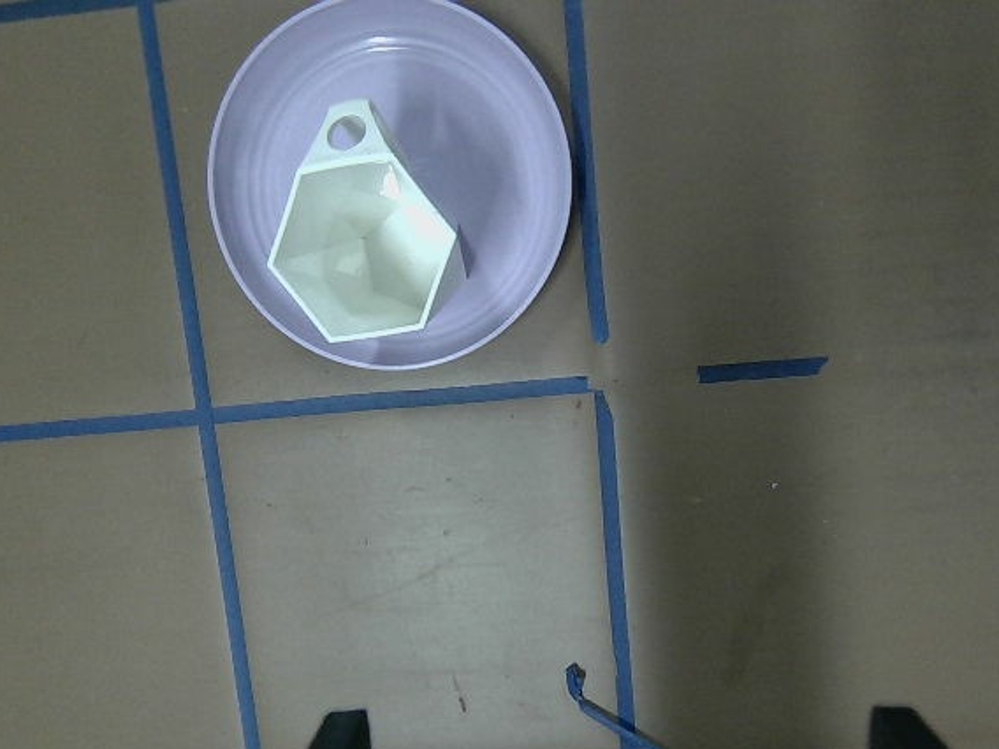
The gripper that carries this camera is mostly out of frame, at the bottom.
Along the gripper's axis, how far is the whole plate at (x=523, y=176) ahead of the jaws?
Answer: 12 inches.
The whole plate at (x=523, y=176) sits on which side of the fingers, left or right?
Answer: Left.
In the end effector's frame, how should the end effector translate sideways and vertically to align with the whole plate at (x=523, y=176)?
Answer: Left by 1 inch and up by 6 inches.
